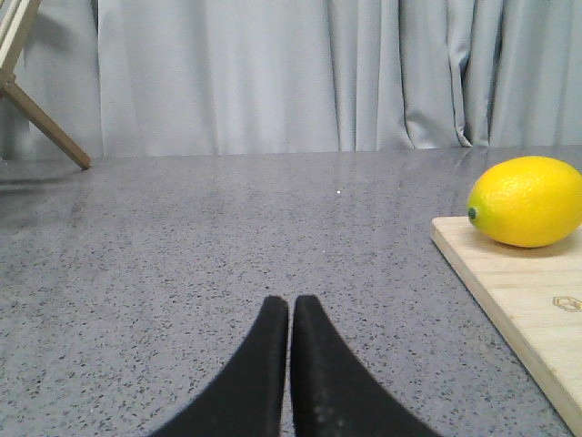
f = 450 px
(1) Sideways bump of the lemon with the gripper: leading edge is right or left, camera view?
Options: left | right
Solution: right
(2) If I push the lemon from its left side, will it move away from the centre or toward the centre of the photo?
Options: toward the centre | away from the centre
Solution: away from the centre
